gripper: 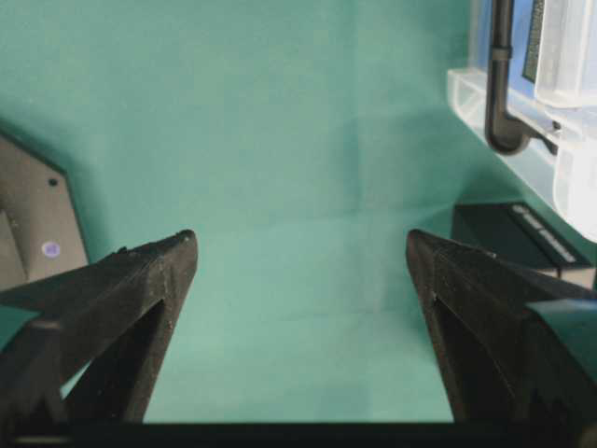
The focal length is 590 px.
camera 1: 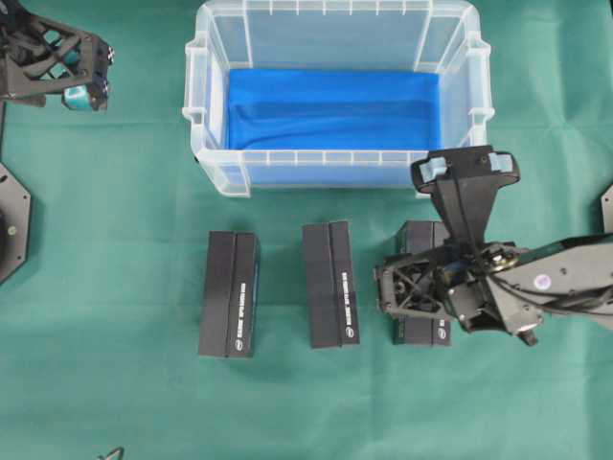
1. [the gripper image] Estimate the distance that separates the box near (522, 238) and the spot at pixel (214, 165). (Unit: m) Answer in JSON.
{"result_m": 0.199}
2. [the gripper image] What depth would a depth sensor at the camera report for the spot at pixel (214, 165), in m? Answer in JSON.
{"result_m": 0.382}
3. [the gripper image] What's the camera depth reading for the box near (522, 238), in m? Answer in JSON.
{"result_m": 0.368}
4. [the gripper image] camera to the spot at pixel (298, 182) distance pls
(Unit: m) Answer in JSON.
{"result_m": 0.392}
